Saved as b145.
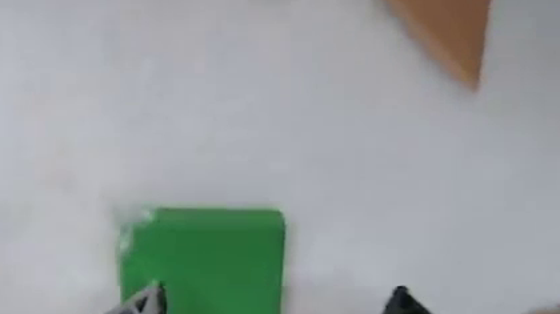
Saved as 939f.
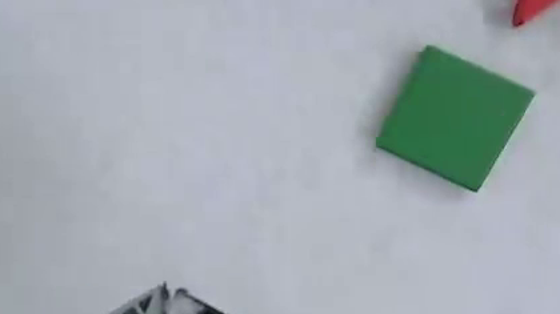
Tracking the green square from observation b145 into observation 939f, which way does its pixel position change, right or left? right
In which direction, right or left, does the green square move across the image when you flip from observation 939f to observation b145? left
